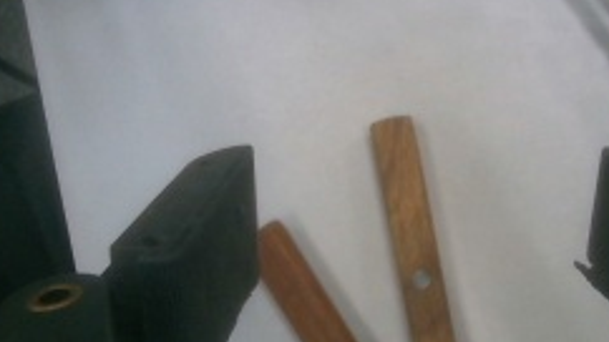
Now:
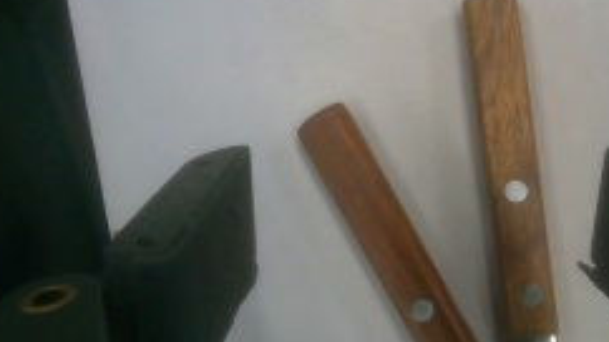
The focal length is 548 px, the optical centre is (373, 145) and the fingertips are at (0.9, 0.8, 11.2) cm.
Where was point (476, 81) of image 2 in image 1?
[384, 192]
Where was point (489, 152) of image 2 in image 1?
[398, 248]
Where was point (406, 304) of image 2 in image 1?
out of view
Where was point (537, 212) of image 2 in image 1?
[439, 295]
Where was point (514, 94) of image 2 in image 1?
[414, 199]
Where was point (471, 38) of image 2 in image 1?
[378, 156]
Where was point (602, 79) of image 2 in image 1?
[488, 177]
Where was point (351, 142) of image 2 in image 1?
[286, 252]
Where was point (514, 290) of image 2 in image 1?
out of view
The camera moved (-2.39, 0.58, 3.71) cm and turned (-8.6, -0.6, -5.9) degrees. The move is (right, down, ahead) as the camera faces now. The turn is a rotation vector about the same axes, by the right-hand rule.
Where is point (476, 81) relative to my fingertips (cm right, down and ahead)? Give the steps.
In image 1: (384, 192)
Lens distortion: small
Corrected for the turn = (384, 192) rotated by (8.6, 0.6, 5.9) degrees = (389, 111)
Shift in x = 389 - 476 = -87 px
Pixels from centre = 389 - 373 = 16 px
Depth = (focal length × move right - pixels from centre × move ahead) / shift = (548 × (-2.39) - 16 × 3.71) / (-87) = (-1309.72 - 59.36) / (-87) = -1369.08 / (-87) = 15.7 cm
Right of the camera = (x - centre x) × depth / focal length = (476 - 373) × 15.7 / 548 = 3.0 cm
Down from the camera = (y - centre y) × depth / focal length = (81 - 145) × 15.7 / 548 = -1.8 cm
From the fingertips = (right, down, depth) - fingertips = (3.0, -1.8, 15.7) - (0.9, 0.8, 11.2) = (2.1, -2.6, 4.5) cm
Would the fingertips close on that exact spot? no
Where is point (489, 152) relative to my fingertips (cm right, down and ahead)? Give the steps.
In image 1: (398, 248)
Lens distortion: small
Corrected for the turn = (398, 248) rotated by (8.6, 0.6, 5.9) degrees = (397, 167)
Shift in x = 397 - 489 = -92 px
Pixels from centre = 397 - 373 = 24 px
Depth = (focal length × move right - pixels from centre × move ahead) / shift = (548 × (-2.39) - 24 × 3.71) / (-92) = (-1309.72 - 89.04) / (-92) = -1398.76 / (-92) = 15.2 cm
Right of the camera = (x - centre x) × depth / focal length = (489 - 373) × 15.2 / 548 = 3.2 cm
Down from the camera = (y - centre y) × depth / focal length = (152 - 145) × 15.2 / 548 = 0.2 cm
From the fingertips = (right, down, depth) - fingertips = (3.2, 0.2, 15.2) - (0.9, 0.8, 11.2) = (2.3, -0.6, 4.0) cm
Would the fingertips close on that exact spot? no
